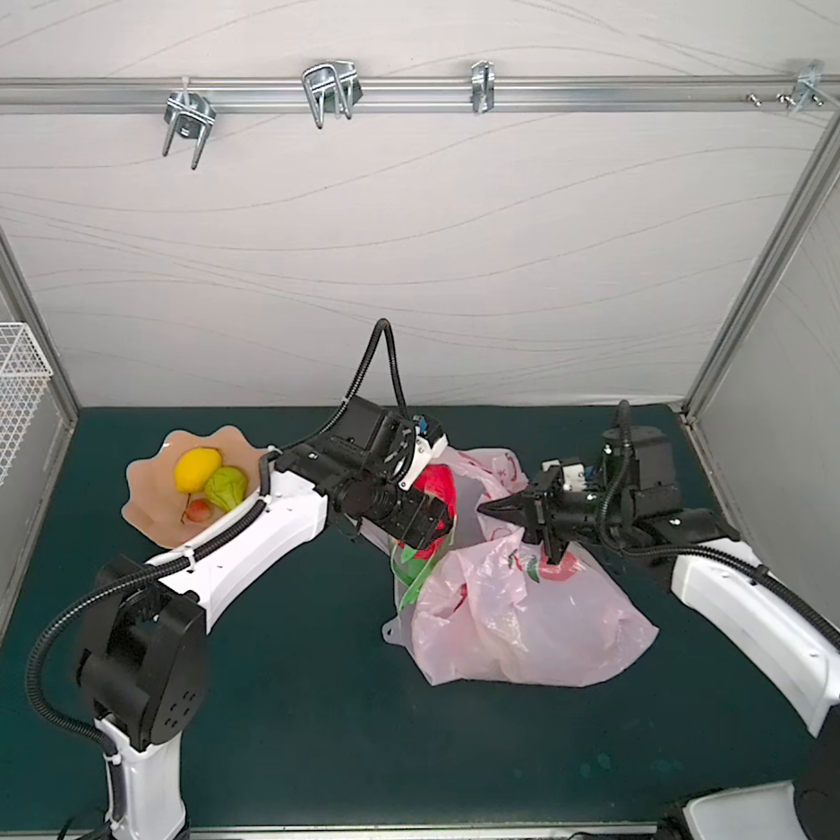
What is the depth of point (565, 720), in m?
0.875
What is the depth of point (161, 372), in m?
1.229
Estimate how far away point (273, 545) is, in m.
0.573
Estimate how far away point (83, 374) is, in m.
1.205
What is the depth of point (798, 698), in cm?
49.0
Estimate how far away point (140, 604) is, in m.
0.523
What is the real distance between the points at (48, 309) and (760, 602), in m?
1.087
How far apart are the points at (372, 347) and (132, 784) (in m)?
0.481
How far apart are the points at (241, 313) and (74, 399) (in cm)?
39.5
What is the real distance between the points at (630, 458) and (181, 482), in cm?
70.2
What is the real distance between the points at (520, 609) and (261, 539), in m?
0.349
